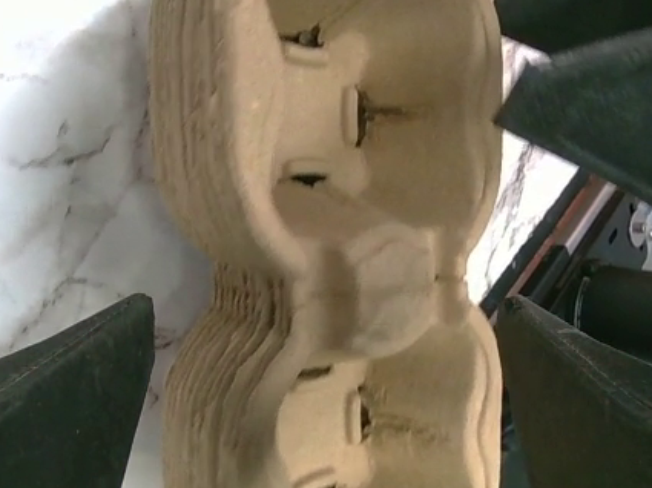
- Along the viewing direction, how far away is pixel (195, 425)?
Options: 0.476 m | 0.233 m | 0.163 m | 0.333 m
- 0.163 m
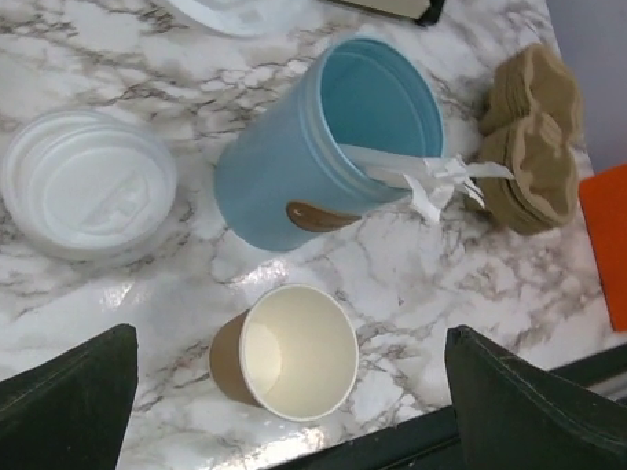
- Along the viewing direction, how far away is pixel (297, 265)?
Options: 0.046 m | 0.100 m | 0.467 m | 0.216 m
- 0.467 m
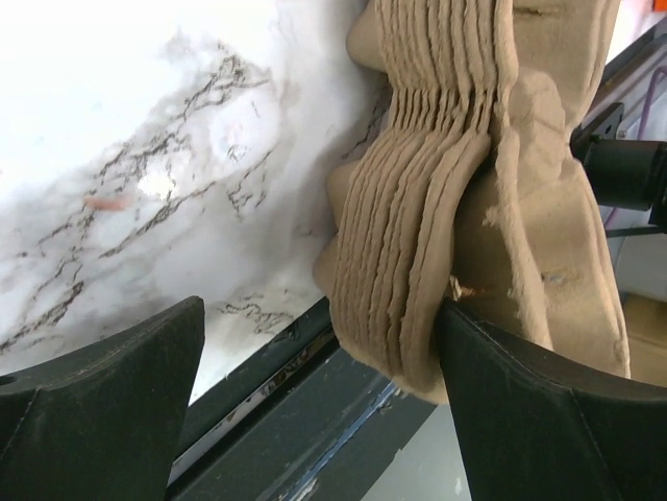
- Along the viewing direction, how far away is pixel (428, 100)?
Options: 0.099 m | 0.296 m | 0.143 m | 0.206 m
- 0.143 m
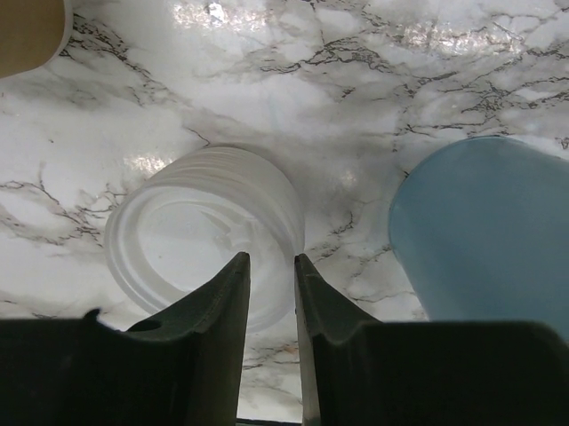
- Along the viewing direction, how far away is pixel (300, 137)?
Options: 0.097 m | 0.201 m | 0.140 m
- 0.201 m
